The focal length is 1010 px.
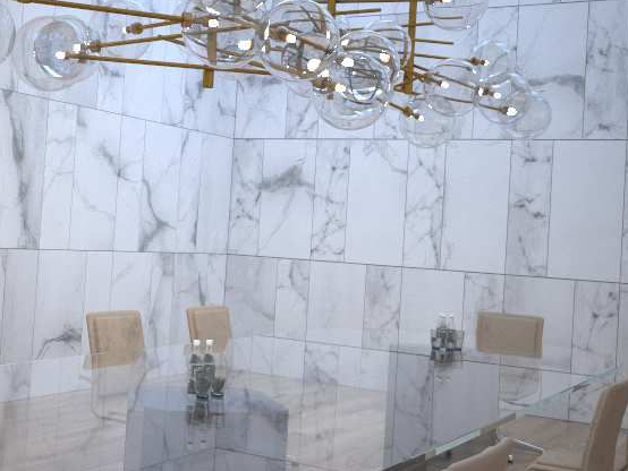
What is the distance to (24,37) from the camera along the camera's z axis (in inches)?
139

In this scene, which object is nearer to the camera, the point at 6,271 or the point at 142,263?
the point at 6,271

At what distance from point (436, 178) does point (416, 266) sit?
0.87 meters

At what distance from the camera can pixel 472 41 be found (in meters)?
9.69

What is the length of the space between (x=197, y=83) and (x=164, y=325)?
8.11 feet

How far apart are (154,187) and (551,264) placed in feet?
12.2

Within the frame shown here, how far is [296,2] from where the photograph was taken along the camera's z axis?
3313 millimetres

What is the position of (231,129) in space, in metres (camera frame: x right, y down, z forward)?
(-0.88, -1.14, 10.77)

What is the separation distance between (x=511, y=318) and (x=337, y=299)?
2706 millimetres

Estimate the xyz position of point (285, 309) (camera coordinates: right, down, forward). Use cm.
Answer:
(-30, 77, 1049)

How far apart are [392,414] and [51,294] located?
16.7 feet

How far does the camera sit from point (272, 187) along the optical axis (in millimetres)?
10596

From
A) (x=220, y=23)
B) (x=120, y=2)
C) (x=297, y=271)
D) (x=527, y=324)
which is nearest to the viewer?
(x=220, y=23)

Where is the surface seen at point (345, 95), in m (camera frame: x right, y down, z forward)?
(0.11, -0.48, 3.46)

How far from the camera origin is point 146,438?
3.09m

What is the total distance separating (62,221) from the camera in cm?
838

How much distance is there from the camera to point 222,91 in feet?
34.7

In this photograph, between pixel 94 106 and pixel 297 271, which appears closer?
pixel 94 106

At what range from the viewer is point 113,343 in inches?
220

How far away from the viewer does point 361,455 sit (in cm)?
310

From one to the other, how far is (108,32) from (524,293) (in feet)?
19.9

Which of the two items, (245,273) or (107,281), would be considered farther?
(245,273)

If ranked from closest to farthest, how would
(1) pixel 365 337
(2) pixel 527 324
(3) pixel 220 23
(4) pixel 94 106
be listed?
(3) pixel 220 23
(1) pixel 365 337
(2) pixel 527 324
(4) pixel 94 106
